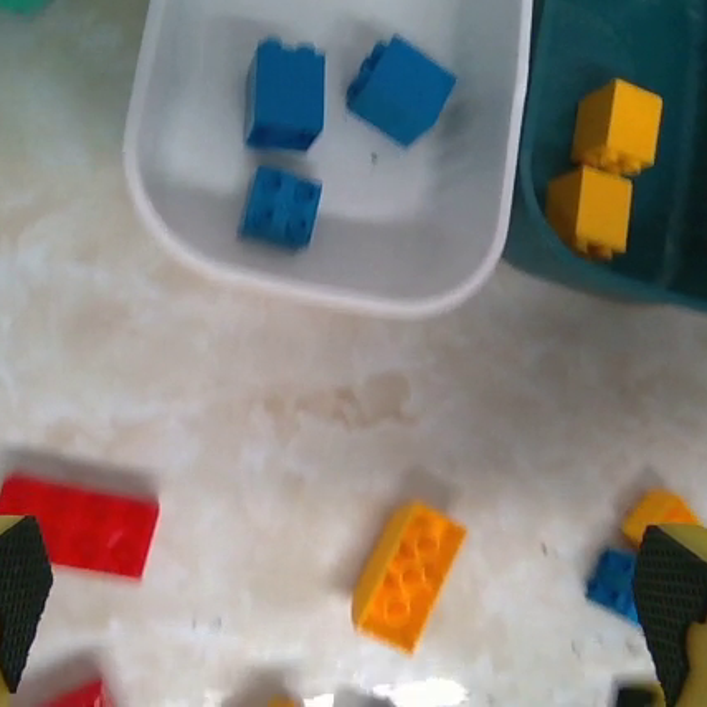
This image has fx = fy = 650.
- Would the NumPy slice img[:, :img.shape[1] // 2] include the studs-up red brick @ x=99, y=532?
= yes
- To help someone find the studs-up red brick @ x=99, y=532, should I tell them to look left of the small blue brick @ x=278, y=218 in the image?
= yes
